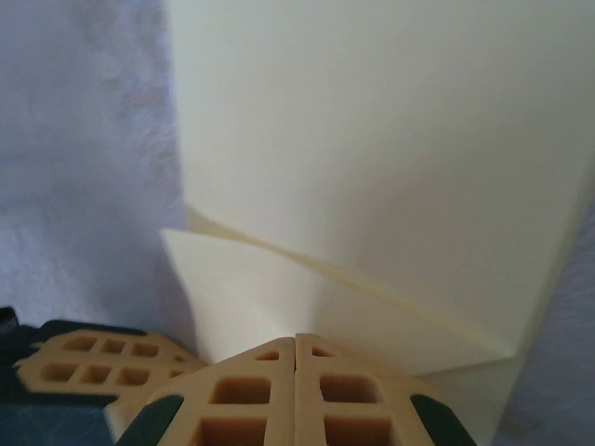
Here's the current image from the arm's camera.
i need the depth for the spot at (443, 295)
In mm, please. 76
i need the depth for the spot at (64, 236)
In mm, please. 208
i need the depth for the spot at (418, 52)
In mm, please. 66
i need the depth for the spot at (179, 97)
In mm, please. 111
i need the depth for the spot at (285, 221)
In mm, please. 98
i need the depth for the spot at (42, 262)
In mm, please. 251
